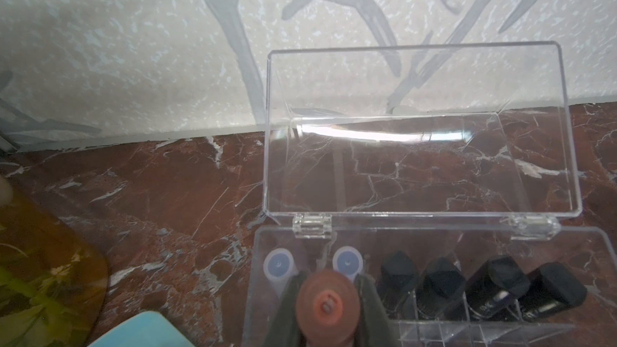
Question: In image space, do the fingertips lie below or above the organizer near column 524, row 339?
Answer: Above

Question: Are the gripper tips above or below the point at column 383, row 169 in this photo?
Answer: Below

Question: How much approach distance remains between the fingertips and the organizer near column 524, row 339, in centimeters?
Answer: Approx. 3.3 cm

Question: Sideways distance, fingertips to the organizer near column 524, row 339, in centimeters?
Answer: Right 14.0 cm

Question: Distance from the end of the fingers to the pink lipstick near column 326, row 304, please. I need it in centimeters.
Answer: Approx. 3.1 cm

